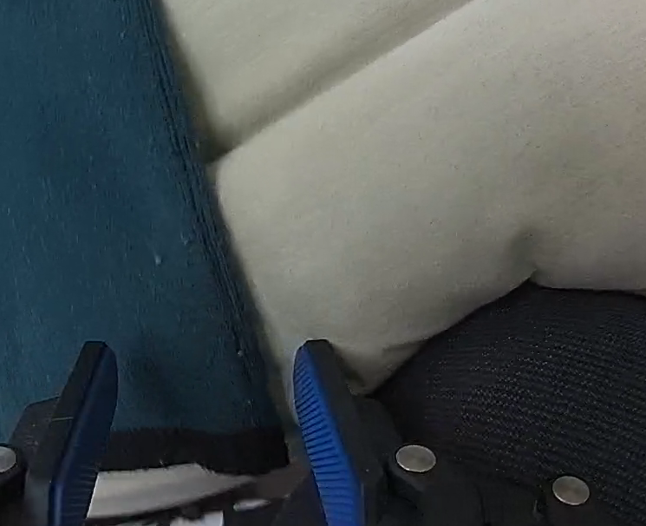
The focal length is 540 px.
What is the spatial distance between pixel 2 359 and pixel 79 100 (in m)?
0.106

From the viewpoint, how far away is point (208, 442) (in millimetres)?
142

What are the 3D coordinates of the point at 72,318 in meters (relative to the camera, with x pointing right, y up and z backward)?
(-0.080, -0.019, -0.163)

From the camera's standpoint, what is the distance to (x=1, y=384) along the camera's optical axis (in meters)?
0.184

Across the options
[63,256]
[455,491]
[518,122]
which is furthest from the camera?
[63,256]

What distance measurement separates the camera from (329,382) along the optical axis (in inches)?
4.29

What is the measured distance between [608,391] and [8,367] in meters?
0.198

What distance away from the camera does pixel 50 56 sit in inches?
6.60

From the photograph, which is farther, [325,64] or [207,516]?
[207,516]

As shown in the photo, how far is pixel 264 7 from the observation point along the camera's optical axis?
0.137 meters

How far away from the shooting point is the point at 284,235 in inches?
4.93

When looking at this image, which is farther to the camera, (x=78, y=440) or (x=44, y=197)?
(x=44, y=197)

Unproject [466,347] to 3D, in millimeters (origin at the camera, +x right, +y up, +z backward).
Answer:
(36, -21, -131)

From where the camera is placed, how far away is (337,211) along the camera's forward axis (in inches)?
4.67

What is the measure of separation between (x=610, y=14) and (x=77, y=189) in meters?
0.158

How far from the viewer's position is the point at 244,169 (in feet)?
0.435

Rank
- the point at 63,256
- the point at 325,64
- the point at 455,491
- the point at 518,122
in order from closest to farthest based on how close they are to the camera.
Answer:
the point at 455,491 < the point at 518,122 < the point at 325,64 < the point at 63,256

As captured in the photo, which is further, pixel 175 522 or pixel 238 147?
pixel 175 522

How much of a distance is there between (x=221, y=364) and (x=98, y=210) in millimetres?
63

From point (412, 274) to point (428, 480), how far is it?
0.153 ft

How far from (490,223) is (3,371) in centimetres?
18.2

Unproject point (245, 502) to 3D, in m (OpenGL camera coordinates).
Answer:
(-0.036, -0.129, -0.270)

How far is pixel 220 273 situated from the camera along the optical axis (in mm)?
135
